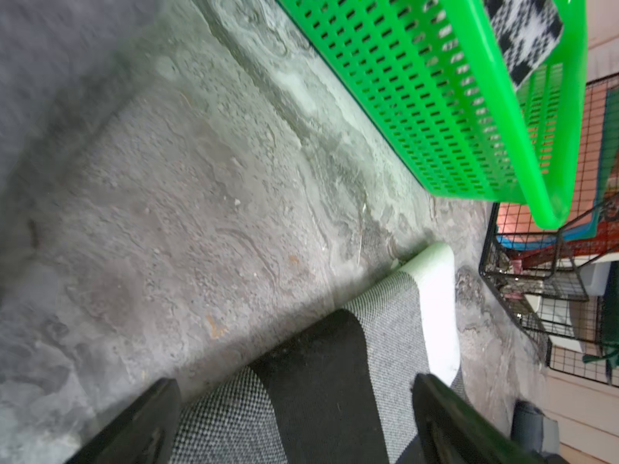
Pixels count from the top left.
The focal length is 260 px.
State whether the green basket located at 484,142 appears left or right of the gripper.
right
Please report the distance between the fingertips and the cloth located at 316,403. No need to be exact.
7 cm
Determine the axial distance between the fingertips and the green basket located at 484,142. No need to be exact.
11 cm
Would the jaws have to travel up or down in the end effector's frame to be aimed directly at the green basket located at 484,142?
up
